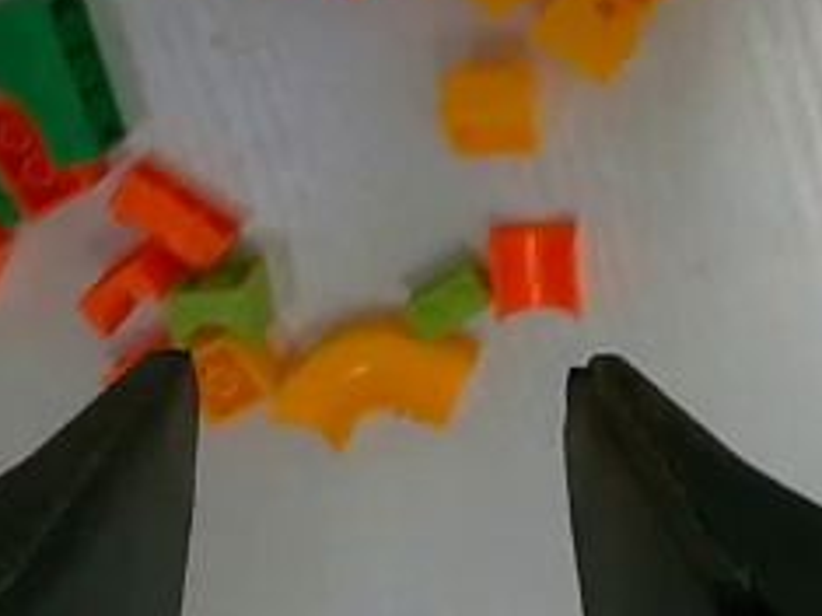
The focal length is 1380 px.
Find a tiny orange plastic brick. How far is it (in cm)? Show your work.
Pixel: (372, 365)
Endpoints: (278, 407), (478, 353)
Span in pixels = sqrt((478 - 278)^2 + (407 - 353)^2) = 207 px
Real span: about 4.1 cm
Depth = focal length * real span / span in pixels = 1380 * 4.1 / 207 = 27.3 cm
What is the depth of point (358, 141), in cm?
25.5
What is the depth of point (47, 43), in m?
0.245
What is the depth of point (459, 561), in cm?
28.2
